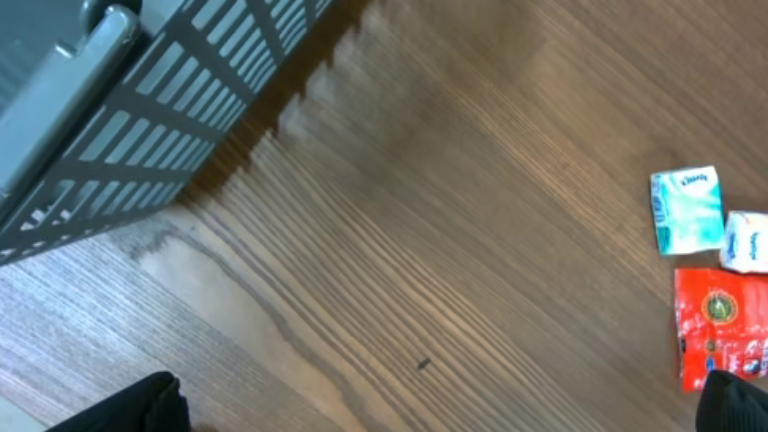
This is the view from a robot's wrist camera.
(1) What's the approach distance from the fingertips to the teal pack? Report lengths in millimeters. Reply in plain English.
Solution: The teal pack: 331 mm.
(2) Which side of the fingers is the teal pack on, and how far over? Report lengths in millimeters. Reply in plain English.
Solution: Maybe 208 mm right.
